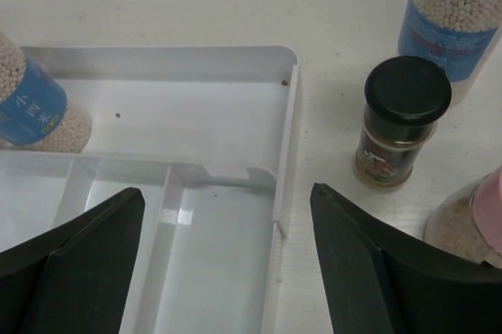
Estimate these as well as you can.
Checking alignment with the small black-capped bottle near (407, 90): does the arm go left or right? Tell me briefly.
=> Right, I think.
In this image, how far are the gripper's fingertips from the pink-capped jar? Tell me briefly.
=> approx 118 mm
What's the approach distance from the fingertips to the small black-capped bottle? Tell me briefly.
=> 62 mm.
